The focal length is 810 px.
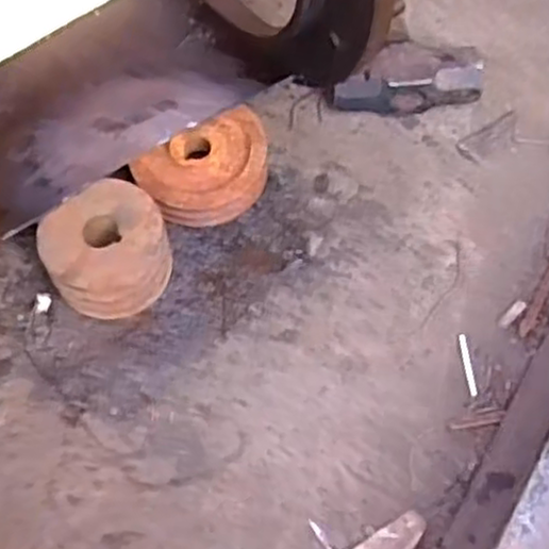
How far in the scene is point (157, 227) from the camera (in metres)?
0.630

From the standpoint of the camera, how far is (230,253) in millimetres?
694

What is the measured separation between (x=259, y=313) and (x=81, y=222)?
0.522 feet

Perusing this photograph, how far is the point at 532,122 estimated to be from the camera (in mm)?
749

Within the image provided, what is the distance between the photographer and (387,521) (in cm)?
60.9

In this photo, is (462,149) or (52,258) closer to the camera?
(52,258)

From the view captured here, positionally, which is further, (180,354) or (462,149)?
(462,149)

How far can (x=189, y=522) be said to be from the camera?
0.608 metres

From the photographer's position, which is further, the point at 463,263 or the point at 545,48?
the point at 545,48

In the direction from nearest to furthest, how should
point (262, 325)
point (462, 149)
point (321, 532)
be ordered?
1. point (321, 532)
2. point (262, 325)
3. point (462, 149)

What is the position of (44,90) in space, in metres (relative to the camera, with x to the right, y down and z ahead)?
(-0.213, -0.170, 0.757)

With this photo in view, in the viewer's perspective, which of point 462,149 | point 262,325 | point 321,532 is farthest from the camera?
point 462,149

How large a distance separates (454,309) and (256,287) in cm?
16.6

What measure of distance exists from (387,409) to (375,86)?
0.280 meters

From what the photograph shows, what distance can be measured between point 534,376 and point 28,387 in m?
0.397

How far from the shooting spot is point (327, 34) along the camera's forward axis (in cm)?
59.4

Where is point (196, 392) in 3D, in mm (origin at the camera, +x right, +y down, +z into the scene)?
(-62, 93, 645)

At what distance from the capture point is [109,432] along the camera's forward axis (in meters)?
0.633

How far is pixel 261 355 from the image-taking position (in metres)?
0.664

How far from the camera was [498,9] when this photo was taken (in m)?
0.799

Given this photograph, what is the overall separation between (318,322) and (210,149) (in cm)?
17.4

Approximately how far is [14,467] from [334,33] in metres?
0.402

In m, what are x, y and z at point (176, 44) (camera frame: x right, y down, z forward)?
(-0.093, -0.217, 0.765)
